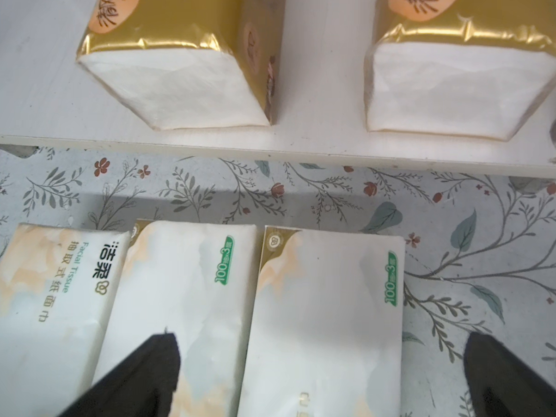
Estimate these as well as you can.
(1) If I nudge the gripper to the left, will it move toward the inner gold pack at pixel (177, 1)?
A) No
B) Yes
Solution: B)
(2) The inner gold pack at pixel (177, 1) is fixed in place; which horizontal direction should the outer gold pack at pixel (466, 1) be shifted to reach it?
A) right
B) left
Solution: B)
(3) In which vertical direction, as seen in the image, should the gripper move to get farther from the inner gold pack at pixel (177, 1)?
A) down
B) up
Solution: A)
